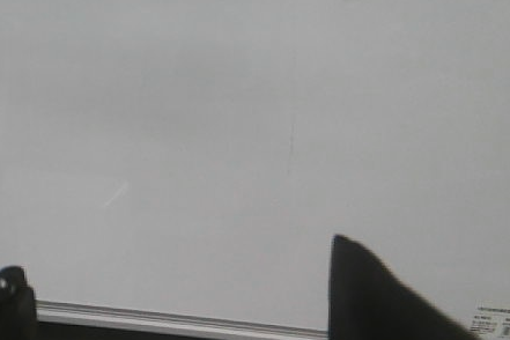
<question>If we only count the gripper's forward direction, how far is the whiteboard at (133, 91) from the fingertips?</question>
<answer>25.2cm.</answer>
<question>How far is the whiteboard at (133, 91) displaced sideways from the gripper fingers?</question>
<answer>Left: 3.1cm.</answer>
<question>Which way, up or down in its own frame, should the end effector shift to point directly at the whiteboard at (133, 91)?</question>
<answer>Down.</answer>
